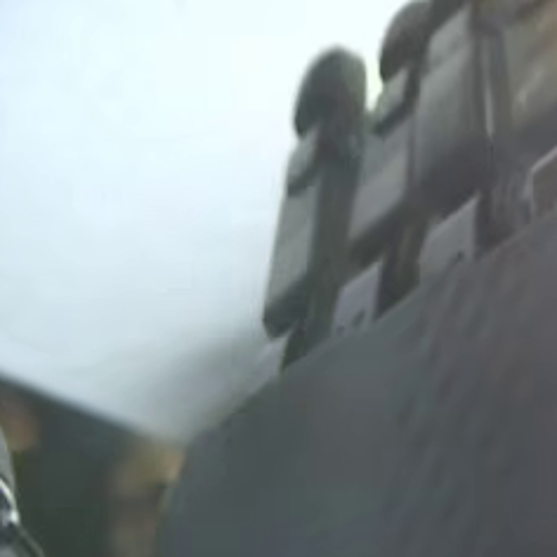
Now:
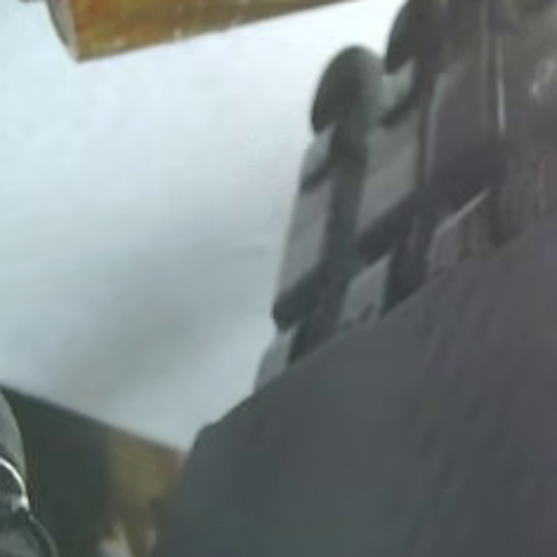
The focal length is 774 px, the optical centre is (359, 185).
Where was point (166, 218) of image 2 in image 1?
[164, 192]
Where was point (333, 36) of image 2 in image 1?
[336, 2]
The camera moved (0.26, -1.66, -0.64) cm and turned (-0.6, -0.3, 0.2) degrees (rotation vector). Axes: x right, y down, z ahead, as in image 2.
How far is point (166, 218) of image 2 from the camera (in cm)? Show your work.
In image 1: (164, 192)
Lens distortion: small
Corrected for the turn = (164, 192) rotated by (0.6, 0.3, -0.2) degrees = (168, 185)
Shift in y = 185 - 218 = -33 px
Pixels from centre = 185 - 185 = 0 px
Depth = (focal length * move down - pixels from centre * move ahead) / shift = (774 * (-1.66) - 0 * (-0.64)) / (-33) = (-1284.84 - 0) / (-33) = -1284.84 / (-33) = 38.9 cm
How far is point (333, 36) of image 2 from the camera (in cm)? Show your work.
In image 1: (336, 2)
Lens distortion: small
Corrected for the turn = (336, 2) rotated by (0.6, 0.3, -0.2) degrees = (339, -6)
Shift in y = -6 - 36 = -42 px
Pixels from centre = -6 - 185 = -191 px
Depth = (focal length * move down - pixels from centre * move ahead) / shift = (774 * (-1.66) - (-191) * (-0.64)) / (-42) = (-1284.84 - 122.24) / (-42) = -1407.08 / (-42) = 33.5 cm
